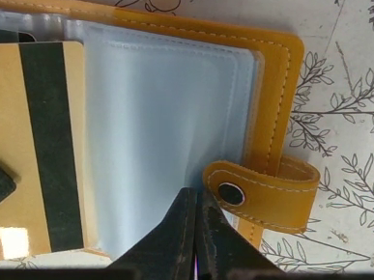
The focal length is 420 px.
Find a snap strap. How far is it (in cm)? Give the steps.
Position in the image: (263, 192)
Opposite edges: (202, 176), (313, 200)
Apparent span = sqrt((313 - 202)^2 + (200 - 176)^2) = 114 px
Actual span ≈ 3.6 cm
Depth = focal length * actual span / apparent span = 420 * 3.6 / 114 = 13.3 cm
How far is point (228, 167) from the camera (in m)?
0.134
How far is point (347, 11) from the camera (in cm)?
12.0
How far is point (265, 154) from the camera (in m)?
0.138
